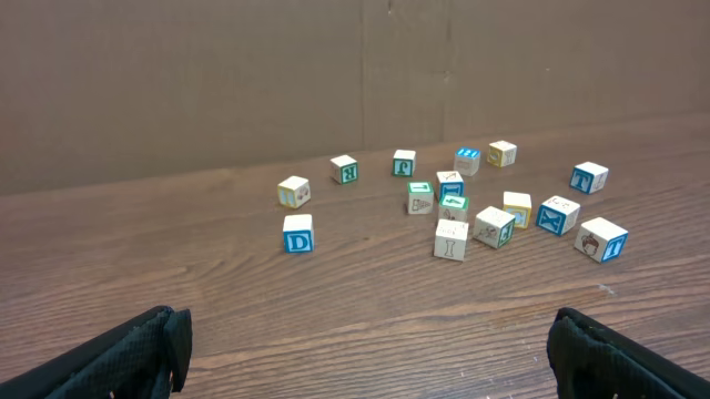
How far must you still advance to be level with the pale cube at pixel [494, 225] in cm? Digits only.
25.5
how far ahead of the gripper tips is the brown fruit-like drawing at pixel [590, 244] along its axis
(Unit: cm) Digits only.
23.7
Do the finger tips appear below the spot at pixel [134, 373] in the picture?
no
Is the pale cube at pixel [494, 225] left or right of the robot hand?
right
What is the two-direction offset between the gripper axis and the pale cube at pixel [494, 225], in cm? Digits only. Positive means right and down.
[14.4, 11.6]
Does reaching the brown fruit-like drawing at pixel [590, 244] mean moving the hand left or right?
right
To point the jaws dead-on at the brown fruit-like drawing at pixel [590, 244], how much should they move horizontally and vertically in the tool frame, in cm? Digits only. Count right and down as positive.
[23.8, 12.8]
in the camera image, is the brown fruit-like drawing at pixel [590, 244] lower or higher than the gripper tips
higher
